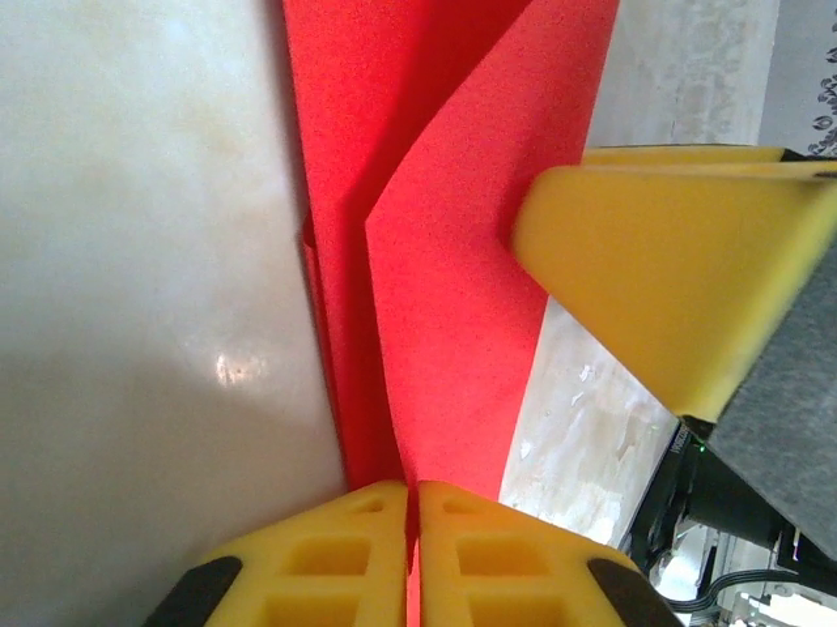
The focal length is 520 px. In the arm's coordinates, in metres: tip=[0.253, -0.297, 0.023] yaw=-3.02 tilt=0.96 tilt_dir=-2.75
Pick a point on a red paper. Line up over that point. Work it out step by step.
Red paper: pixel (437, 103)
Going straight down, the gripper lands at: (375, 488)
Gap right in the picture ≈ 0.006 m
Gap up in the picture ≈ 0.070 m
Picture right, in the arm's axes = (cos(yaw), sin(yaw)) = (cos(-3.02), sin(-3.02)) = (-0.993, -0.121)
Picture up, in the arm's axes = (-sin(yaw), cos(yaw)) = (0.121, -0.993)
Move = gap right × picture right + gap up × picture up = 0.006 × (-0.993, -0.121) + 0.070 × (0.121, -0.993) = (0.003, -0.070) m
New position = tip + move = (0.253, -0.297) + (0.003, -0.070) = (0.256, -0.367) m
Length of the move = √(0.003² + (-0.070)²) = 0.070 m
Already lined up (within 0.02 m)? 0.070 ≥ 0.02, so no
